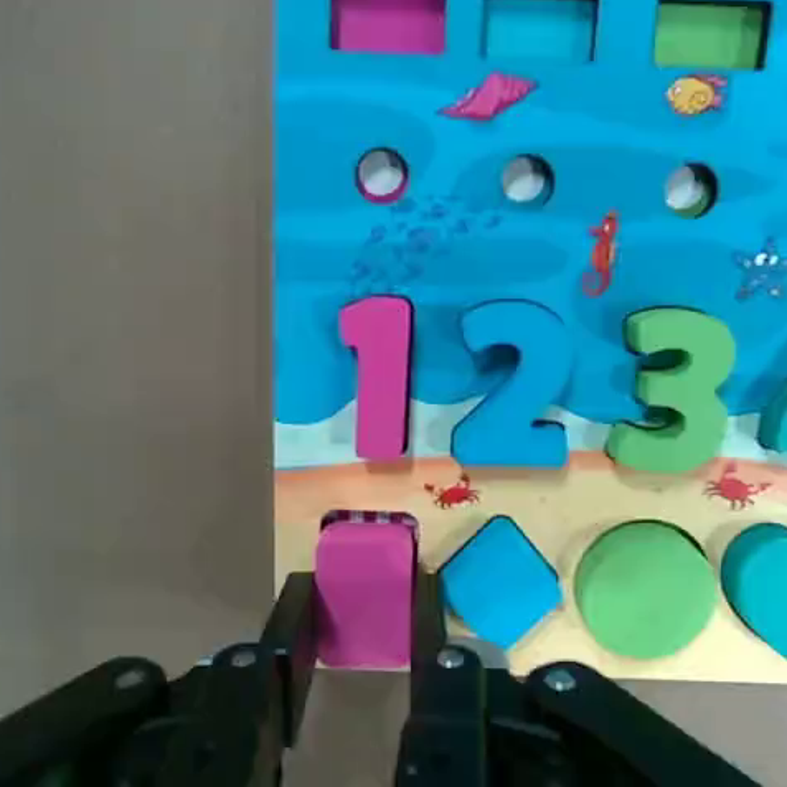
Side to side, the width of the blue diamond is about 26 millimeters.
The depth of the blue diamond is 155 millimeters.
